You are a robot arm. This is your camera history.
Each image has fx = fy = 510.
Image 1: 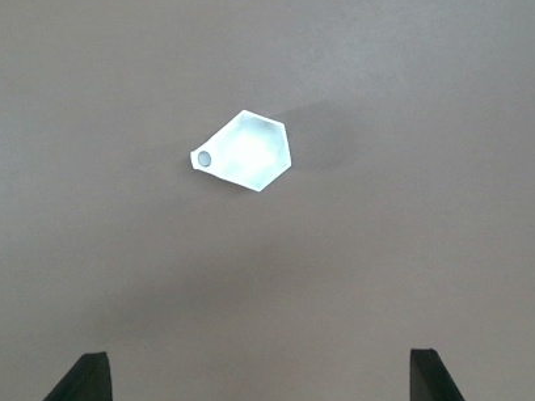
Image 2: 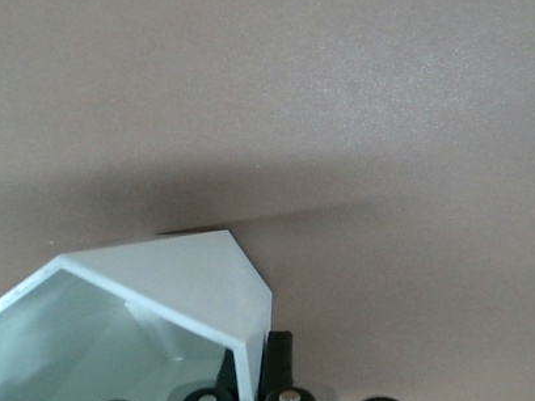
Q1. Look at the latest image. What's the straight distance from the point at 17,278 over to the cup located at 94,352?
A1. I'd say 0.058 m.

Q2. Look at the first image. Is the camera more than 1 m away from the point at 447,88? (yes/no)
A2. no

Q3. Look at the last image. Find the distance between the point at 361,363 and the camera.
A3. I'd estimate 0.215 m.

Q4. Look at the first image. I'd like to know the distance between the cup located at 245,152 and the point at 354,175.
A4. Approximately 0.138 m.

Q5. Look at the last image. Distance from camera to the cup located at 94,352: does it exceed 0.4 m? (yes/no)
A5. no

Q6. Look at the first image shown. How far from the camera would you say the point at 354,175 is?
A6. Roughly 0.630 m from the viewpoint.

